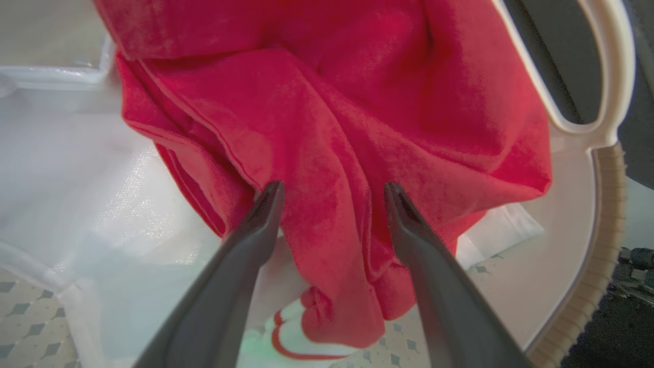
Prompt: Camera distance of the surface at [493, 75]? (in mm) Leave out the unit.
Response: 95

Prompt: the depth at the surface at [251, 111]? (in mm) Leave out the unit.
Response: 104

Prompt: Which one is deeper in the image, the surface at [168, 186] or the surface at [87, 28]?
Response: surface at [168, 186]

